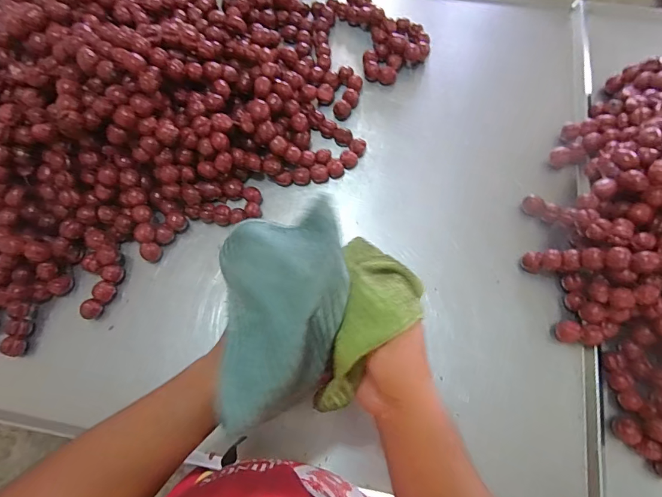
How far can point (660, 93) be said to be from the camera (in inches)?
27.88

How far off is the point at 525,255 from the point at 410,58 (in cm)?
46.8

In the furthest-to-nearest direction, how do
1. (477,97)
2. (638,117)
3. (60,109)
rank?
(477,97) → (638,117) → (60,109)

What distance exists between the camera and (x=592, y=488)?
1.906 ft

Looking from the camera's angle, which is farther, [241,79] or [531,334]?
[241,79]

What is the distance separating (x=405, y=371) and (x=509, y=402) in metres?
0.408

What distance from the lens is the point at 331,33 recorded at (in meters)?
0.903

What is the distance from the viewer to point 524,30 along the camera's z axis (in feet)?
2.887

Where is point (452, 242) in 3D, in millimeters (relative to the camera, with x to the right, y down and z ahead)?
(223, -12, 727)

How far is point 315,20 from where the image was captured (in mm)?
882

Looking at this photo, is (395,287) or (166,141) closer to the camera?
(395,287)

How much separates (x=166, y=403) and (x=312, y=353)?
0.160 metres

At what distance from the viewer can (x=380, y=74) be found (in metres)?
0.831

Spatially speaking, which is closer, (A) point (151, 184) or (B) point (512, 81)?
(A) point (151, 184)

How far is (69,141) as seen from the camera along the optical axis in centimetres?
67.5

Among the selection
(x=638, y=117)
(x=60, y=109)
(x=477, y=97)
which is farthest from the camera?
(x=477, y=97)

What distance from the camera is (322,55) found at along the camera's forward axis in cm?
85.1

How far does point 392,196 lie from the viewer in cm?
77.0

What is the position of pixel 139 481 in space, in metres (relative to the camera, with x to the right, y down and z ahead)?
(-0.172, 0.209, 0.353)

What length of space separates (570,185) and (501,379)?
1.352 ft

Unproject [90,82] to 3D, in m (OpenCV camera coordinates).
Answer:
(-0.390, -0.268, 0.638)

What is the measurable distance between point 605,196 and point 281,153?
1.835 ft

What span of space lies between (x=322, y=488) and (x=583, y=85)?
2.896ft
